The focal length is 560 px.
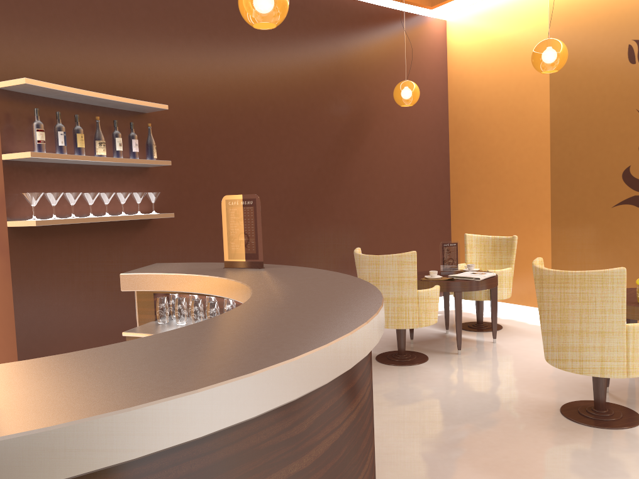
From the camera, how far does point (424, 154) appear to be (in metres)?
7.30

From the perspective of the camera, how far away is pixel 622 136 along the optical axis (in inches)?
222

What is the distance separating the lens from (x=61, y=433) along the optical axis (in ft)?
3.12

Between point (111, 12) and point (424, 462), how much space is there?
12.8 feet

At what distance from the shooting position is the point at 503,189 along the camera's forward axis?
6.88m

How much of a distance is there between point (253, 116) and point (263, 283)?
341cm

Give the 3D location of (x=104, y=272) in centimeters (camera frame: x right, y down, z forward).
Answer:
(-164, 25, 426)

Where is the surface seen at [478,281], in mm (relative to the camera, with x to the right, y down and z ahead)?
(1458, 388, 5097)

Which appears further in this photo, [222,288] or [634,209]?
[634,209]

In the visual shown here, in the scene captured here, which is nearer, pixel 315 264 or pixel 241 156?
pixel 241 156

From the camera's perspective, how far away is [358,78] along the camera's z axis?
6603 millimetres

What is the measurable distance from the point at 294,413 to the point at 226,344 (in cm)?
25

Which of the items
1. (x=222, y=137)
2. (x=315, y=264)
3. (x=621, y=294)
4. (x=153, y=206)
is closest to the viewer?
(x=621, y=294)

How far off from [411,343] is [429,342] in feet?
0.64

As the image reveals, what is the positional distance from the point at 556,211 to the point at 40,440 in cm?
626

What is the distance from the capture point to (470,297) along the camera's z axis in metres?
5.91

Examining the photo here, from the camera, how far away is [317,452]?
1467 mm

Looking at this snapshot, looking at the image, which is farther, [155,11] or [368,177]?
[368,177]

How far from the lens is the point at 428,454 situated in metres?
3.17

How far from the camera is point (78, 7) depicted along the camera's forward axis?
160 inches

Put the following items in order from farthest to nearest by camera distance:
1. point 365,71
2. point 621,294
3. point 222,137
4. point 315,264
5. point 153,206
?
point 365,71
point 315,264
point 222,137
point 153,206
point 621,294

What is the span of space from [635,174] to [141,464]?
5.78 metres

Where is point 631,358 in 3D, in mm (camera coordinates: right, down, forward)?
(1828, 698, 3261)
